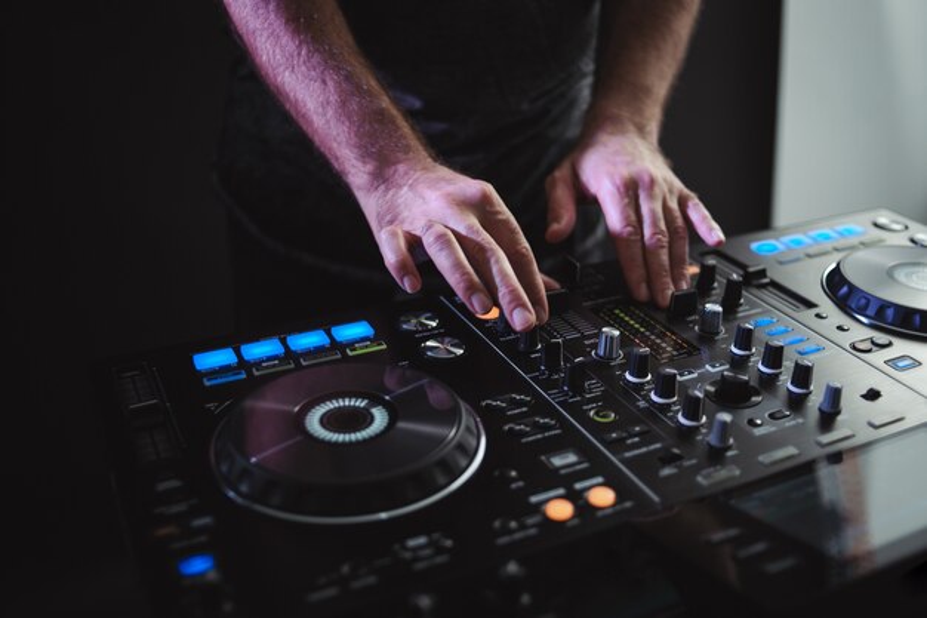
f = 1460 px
* **measured depth of the turntable platter @ (345,443) (millimeters):** 822
* **real length of the turntable platter @ (345,443) (millimeters):** 153
